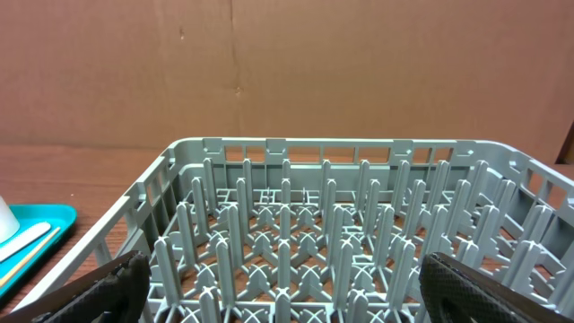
the thin wooden stick lateral side = left
fingertip plane to the thin wooden stick = 19.6 cm
